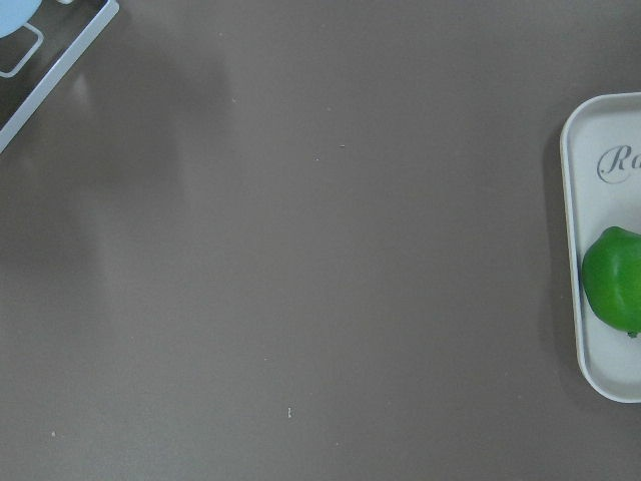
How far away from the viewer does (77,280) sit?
1.187 feet

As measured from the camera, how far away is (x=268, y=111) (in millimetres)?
355

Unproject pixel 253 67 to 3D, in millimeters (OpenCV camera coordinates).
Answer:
(-51, -134, 355)

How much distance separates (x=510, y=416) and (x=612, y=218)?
16.4cm

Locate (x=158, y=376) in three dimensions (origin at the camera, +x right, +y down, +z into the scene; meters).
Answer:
(-0.125, 0.102, 0.359)

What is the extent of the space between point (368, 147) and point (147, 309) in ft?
0.686

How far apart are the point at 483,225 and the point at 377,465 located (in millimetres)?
197

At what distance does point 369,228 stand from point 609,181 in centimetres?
17.9

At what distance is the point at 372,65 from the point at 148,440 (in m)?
0.334

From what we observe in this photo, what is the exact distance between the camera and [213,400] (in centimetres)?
35.7

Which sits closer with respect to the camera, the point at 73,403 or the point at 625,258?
the point at 625,258

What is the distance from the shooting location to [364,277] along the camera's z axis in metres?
0.352

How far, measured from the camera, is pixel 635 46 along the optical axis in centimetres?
34.3

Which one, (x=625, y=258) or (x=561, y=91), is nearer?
(x=625, y=258)

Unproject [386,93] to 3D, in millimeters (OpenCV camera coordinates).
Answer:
(49, -113, 351)

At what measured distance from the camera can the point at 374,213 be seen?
13.84 inches

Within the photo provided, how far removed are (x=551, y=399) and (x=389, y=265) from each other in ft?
0.511

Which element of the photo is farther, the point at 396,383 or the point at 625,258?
the point at 396,383

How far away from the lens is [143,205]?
36.0 cm

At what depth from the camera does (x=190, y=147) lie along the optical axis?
35.8 cm

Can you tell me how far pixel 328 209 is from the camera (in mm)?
353
